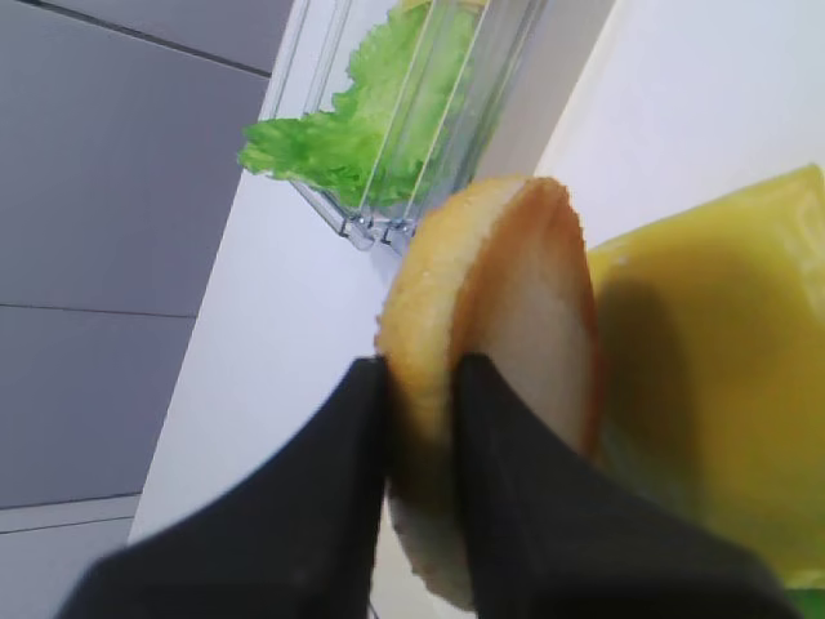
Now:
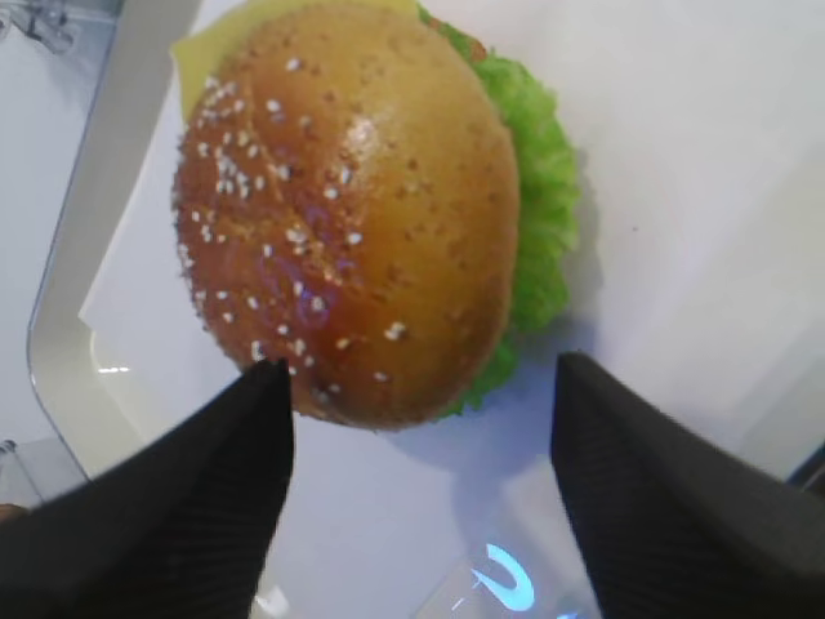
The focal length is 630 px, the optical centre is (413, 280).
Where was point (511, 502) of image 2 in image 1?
out of view
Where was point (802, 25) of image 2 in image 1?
out of view
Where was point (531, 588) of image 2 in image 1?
out of view
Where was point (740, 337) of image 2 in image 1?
out of view
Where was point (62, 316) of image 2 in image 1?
hidden
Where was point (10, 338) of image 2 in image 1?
hidden
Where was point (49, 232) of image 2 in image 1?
hidden
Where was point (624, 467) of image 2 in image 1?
on the gripper
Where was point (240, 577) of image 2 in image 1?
on the gripper
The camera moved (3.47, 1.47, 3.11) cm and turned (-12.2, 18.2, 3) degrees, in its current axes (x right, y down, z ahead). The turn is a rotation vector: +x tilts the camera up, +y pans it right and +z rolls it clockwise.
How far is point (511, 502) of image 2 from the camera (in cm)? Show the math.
In image 1: out of view, so can't triangulate
Estimated depth ≈ 18.5 cm
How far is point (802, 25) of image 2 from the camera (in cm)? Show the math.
In image 1: out of view, so can't triangulate
Estimated depth ≈ 13.4 cm
